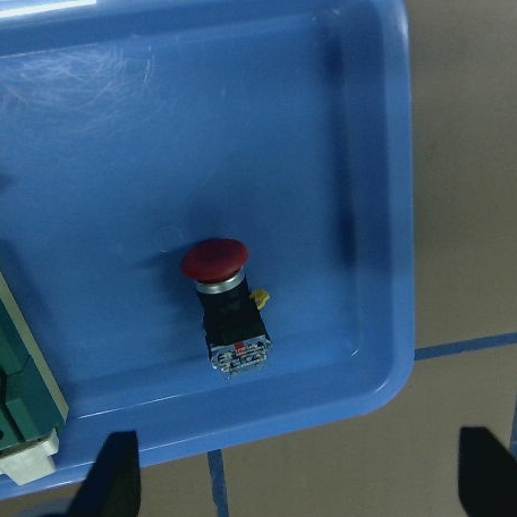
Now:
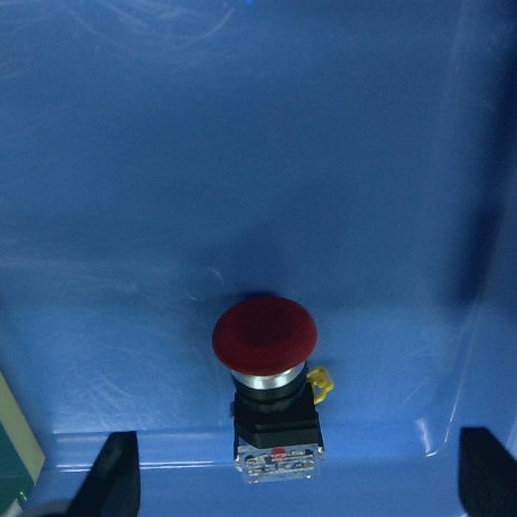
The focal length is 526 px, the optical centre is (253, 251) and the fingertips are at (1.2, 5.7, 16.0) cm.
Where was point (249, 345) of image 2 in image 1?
[204, 262]
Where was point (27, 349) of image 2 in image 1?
[49, 311]
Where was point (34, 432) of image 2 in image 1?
[58, 385]
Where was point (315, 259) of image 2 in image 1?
[239, 208]
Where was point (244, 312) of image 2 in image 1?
[198, 249]
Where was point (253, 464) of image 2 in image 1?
[224, 361]
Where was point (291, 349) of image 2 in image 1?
[233, 260]
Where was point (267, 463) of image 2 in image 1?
[233, 358]
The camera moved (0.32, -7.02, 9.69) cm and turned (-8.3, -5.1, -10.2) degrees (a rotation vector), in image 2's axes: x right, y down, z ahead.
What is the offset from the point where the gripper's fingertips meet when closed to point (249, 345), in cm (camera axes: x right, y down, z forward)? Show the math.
In image 1: (204, 262)
Lens distortion: small
With the camera's turn undone = (204, 262) rotated by (8.3, 5.1, 10.2) degrees = (256, 181)
Shift in y = 181 - 345 = -164 px
Pixels from centre = 181 - 251 = -70 px
Depth = (focal length * move down - pixels from centre * move ahead) / shift = (526 * (-7.02) - (-70) * 9.69) / (-164) = (-3692.52 - (-678.3)) / (-164) = -3014.22 / (-164) = 18.4 cm
Right of the camera = (x - centre x) * depth / focal length = (249 - 253) * 18.4 / 526 = -0.1 cm
Down from the camera = (y - centre y) * depth / focal length = (345 - 251) * 18.4 / 526 = 3.3 cm
From the fingertips = (right, down, depth) - fingertips = (-0.1, 3.3, 18.4) - (1.2, 5.7, 16.0) = (-1.3, -2.4, 2.4) cm
Is that point where the fingertips would close? no
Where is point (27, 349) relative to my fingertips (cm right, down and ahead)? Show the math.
In image 1: (49, 311)
Lens distortion: small
With the camera's turn undone = (49, 311) rotated by (8.3, 5.1, 10.2) degrees = (101, 202)
Shift in y = 202 - 349 = -147 px
Pixels from centre = 202 - 251 = -49 px
Depth = (focal length * move down - pixels from centre * move ahead) / shift = (526 * (-7.02) - (-49) * 9.69) / (-147) = (-3692.52 - (-474.81)) / (-147) = -3217.71 / (-147) = 21.9 cm
Right of the camera = (x - centre x) * depth / focal length = (27 - 253) * 21.9 / 526 = -9.4 cm
Down from the camera = (y - centre y) * depth / focal length = (349 - 251) * 21.9 / 526 = 4.1 cm
From the fingertips = (right, down, depth) - fingertips = (-9.4, 4.1, 21.9) - (1.2, 5.7, 16.0) = (-10.6, -1.6, 5.9) cm
Is that point where the fingertips would close? no
